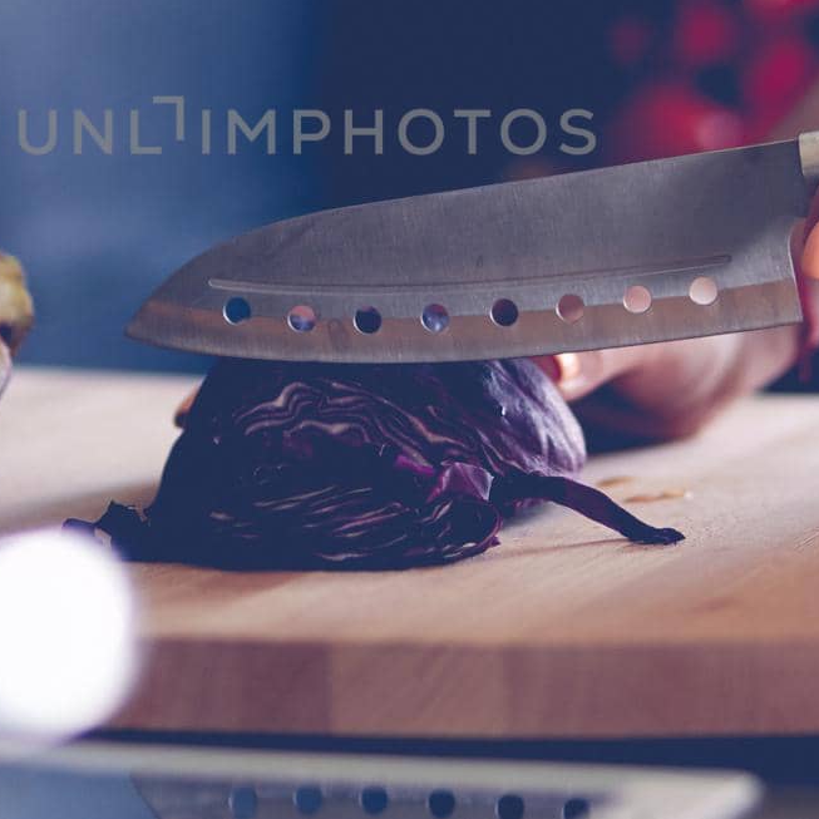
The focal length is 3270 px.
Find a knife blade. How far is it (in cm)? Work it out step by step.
Position in the image: (508, 269)
Edge pixels: (128, 329), (803, 213)
Size in pixels = √((803 − 128)² + (329 − 213)²) = 685 px
Actual size ≈ 16.8 cm
Distance from the camera = focal length × actual size ÷ size in pixels = 3270 × 16.8 ÷ 685 = 80.2 cm
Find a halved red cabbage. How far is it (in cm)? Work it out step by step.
Position in the image: (359, 467)
Edge pixels: (77, 527), (582, 448)
Size in pixels = √((582 − 77)² + (527 − 448)²) = 511 px
Actual size ≈ 12.6 cm
Distance from the camera = focal length × actual size ÷ size in pixels = 3270 × 12.6 ÷ 511 = 80.6 cm
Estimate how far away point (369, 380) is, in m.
0.820
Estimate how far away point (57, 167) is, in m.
1.151
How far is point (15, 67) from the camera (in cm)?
112.5
